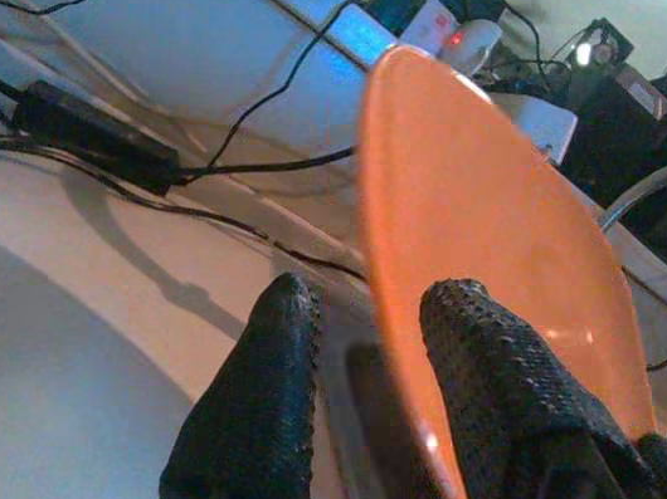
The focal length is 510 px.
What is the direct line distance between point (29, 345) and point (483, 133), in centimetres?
around 23.3 cm
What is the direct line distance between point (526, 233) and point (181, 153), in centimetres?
around 35.2 cm
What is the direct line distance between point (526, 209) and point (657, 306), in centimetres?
around 54.2 cm
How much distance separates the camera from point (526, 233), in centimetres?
around 26.1 cm
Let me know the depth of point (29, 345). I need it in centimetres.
around 22.9 cm
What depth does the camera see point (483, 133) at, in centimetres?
around 24.2 cm
